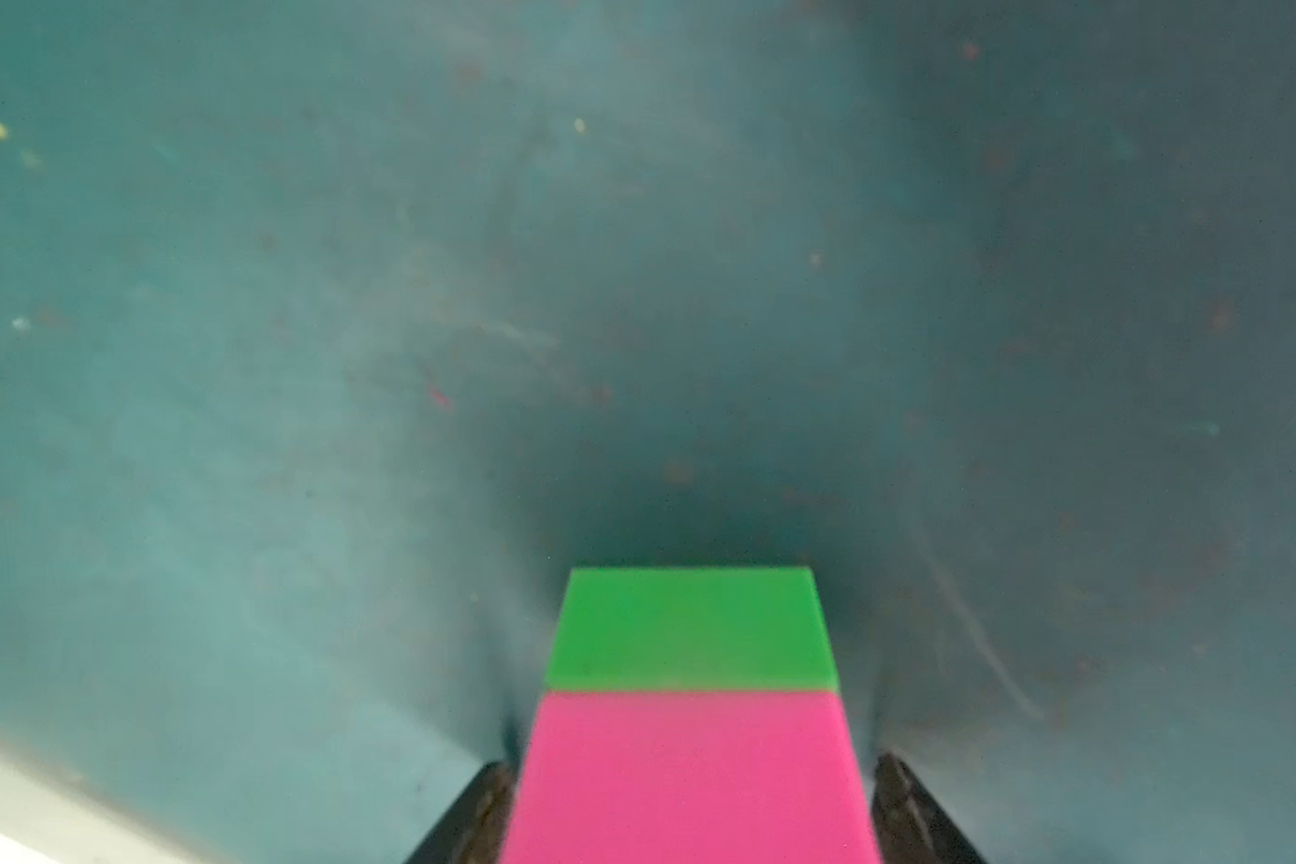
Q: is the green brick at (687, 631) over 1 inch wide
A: no
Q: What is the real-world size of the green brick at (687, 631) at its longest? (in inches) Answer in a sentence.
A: Physically, the green brick at (687, 631) is about 1.3 inches in length.
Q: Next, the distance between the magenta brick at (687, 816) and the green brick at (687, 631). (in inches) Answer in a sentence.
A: The distance of the magenta brick at (687, 816) from the green brick at (687, 631) is about 0.8 inches.
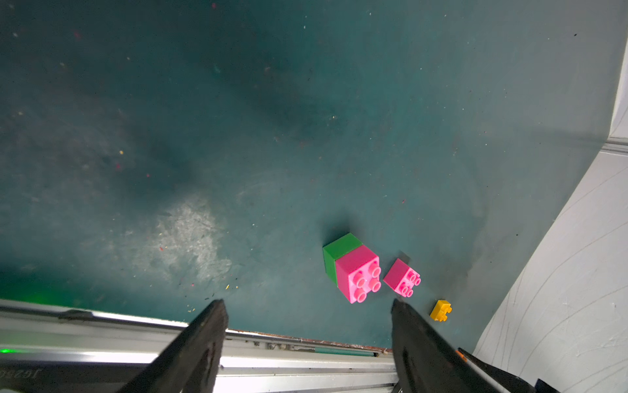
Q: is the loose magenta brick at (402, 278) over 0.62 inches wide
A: yes
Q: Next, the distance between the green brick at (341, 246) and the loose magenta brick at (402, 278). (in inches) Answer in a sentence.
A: The distance of the green brick at (341, 246) from the loose magenta brick at (402, 278) is about 4.3 inches.
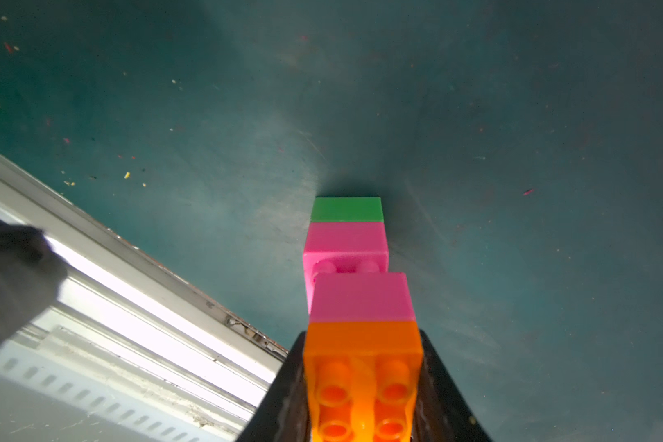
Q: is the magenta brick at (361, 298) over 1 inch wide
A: no
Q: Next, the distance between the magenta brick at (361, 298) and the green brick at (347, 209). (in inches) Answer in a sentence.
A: The distance of the magenta brick at (361, 298) from the green brick at (347, 209) is about 1.9 inches.
